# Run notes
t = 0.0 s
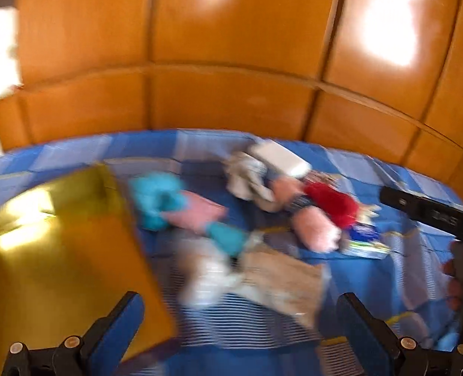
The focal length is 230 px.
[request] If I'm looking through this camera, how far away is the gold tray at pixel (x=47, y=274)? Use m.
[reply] Approximately 0.205 meters.
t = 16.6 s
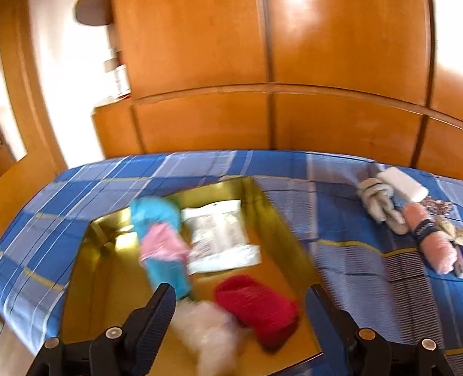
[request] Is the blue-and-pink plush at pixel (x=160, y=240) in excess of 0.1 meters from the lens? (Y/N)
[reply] Y.
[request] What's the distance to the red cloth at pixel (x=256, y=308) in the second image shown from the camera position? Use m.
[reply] Approximately 0.188 meters.
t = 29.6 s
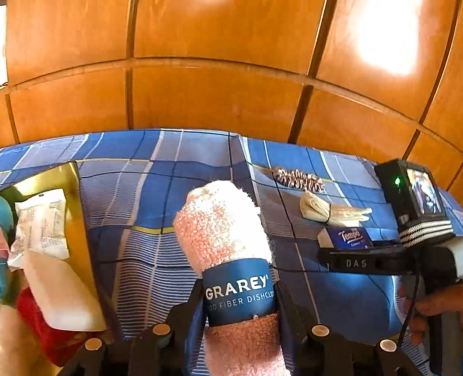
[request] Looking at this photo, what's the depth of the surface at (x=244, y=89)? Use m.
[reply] Approximately 0.455 meters.
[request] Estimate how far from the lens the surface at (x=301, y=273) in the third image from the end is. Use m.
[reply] Approximately 0.235 meters.
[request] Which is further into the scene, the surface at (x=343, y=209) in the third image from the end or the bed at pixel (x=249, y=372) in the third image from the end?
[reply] The surface at (x=343, y=209) in the third image from the end.
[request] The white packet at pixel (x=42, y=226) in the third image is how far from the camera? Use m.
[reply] Approximately 0.202 meters.
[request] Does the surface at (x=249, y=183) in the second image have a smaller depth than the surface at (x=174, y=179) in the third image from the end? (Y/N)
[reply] N.
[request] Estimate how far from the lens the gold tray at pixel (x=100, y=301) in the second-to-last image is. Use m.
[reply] Approximately 0.242 meters.
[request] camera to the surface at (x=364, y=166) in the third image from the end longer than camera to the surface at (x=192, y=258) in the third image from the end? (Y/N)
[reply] Y.
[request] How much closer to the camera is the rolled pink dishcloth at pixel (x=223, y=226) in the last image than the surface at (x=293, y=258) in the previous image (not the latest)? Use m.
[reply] 0.123 meters.
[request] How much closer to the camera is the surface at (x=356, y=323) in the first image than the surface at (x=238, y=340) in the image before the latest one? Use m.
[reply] 0.101 meters.
